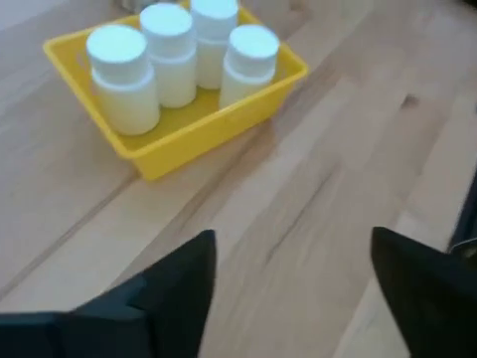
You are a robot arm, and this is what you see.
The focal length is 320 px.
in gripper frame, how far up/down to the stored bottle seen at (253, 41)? up 71 millimetres
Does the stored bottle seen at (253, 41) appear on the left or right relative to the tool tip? left
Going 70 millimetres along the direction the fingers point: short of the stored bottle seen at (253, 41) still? yes
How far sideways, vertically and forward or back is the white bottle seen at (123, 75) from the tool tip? left 98 millimetres, up 50 millimetres, forward 117 millimetres
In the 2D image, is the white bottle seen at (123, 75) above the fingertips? yes
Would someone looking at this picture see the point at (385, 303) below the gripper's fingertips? yes
